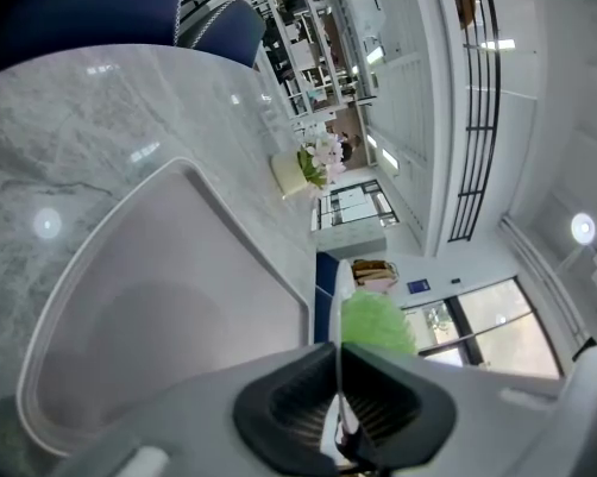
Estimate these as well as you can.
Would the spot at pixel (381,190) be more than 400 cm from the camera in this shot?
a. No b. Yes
b

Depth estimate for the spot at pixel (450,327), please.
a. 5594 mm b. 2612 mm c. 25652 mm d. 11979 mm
b

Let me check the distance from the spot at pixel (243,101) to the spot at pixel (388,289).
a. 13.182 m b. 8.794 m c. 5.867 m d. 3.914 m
d

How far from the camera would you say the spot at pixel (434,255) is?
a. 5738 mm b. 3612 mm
b

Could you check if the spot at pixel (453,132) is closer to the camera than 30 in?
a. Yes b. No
b

